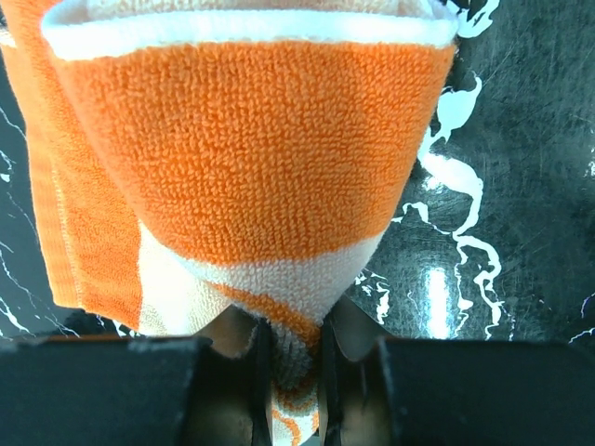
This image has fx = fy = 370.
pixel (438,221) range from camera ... 6.1 inches
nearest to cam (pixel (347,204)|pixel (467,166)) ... Pixel (347,204)
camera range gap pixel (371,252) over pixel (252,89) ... 1.2 inches
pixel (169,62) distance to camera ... 2.5 inches
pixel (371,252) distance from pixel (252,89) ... 2.0 inches
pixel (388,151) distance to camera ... 3.2 inches
